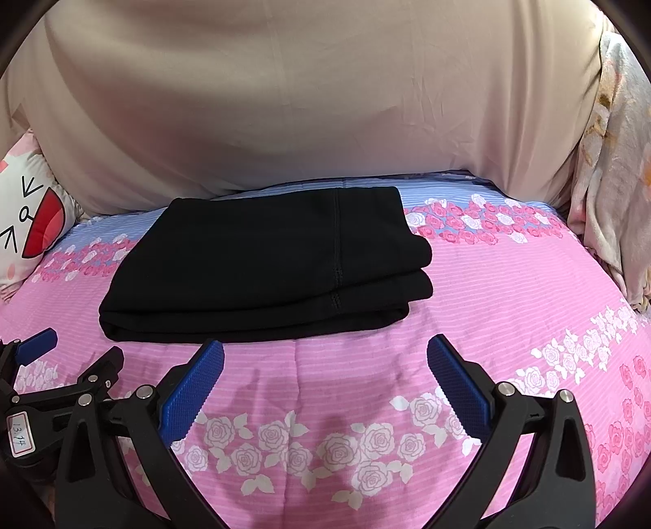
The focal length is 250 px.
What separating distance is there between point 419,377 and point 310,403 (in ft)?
0.27

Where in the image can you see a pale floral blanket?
(610,183)

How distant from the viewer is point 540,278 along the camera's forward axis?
0.740 feet

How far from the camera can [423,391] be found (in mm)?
155

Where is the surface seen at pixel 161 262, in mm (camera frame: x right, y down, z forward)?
(-151, -4, 199)

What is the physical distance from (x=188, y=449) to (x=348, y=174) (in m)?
0.39

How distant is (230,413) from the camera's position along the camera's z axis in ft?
0.47

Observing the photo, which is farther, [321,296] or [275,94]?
[275,94]

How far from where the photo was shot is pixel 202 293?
0.546ft

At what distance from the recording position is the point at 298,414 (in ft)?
0.48

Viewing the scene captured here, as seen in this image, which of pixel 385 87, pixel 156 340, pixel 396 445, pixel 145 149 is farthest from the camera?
pixel 145 149

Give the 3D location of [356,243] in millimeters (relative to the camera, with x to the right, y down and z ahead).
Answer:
(25, -17, 191)

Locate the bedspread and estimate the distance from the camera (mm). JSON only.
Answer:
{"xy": [509, 305], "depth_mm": 207}

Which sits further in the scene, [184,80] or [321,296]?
[184,80]

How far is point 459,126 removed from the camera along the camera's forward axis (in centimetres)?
28.1

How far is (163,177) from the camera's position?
1.139 feet

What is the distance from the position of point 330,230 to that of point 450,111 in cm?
25.1

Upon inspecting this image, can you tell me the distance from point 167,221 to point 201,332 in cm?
16.6

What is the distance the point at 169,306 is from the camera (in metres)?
0.17
